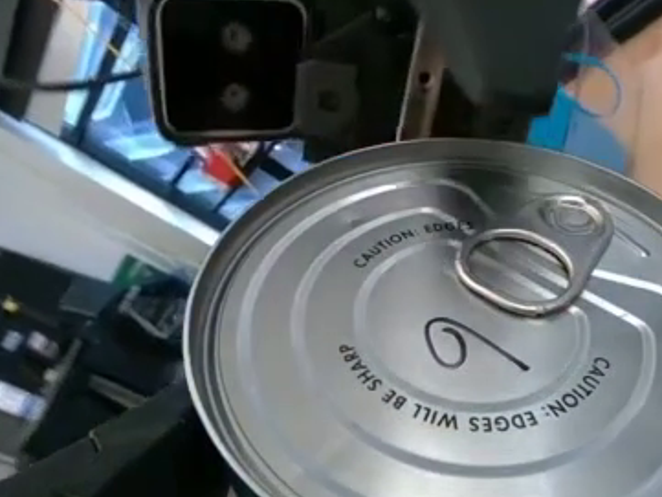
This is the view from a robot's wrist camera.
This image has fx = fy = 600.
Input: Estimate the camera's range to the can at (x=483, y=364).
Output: 0.080 m.
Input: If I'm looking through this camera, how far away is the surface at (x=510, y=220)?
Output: 0.097 m.
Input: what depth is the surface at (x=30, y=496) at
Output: 0.063 m.
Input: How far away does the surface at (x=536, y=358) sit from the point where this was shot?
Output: 0.080 m.
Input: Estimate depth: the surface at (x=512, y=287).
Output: 0.088 m.
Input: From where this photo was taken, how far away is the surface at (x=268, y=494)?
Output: 0.069 m.
